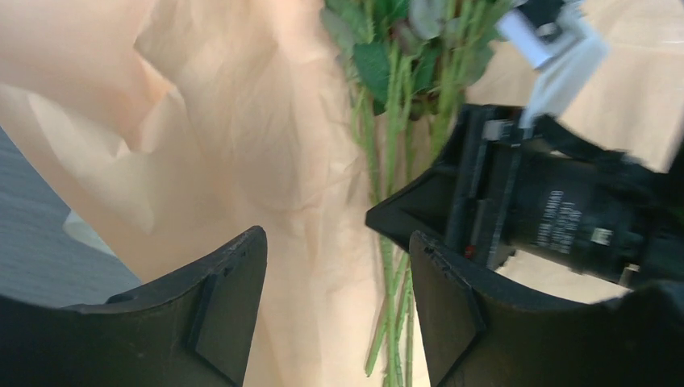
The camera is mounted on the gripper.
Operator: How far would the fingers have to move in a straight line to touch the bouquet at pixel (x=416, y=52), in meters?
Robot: Roughly 0.176 meters.
